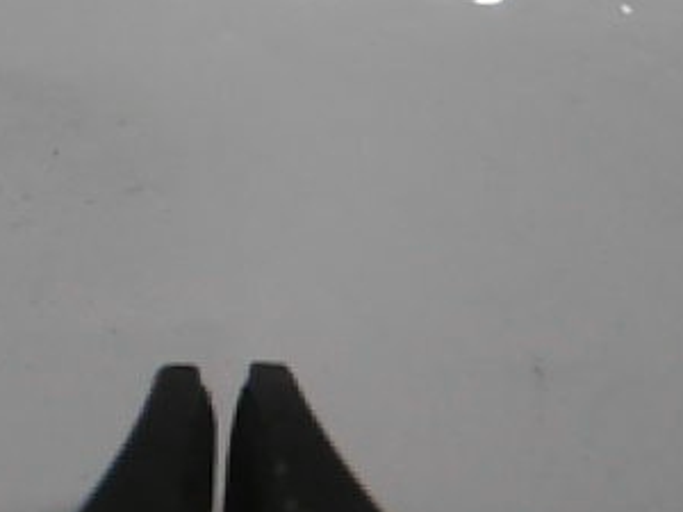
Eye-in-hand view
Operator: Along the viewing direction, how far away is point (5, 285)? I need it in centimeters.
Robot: About 16.8 centimeters.
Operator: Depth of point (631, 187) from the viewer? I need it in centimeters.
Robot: About 18.2 centimeters.
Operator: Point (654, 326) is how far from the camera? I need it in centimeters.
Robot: About 18.2 centimeters.
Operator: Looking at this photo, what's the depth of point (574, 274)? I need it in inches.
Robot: About 7.1 inches.
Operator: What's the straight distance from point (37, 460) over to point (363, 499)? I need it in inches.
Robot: About 3.6 inches.
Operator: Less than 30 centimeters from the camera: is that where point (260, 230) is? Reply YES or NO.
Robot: YES.
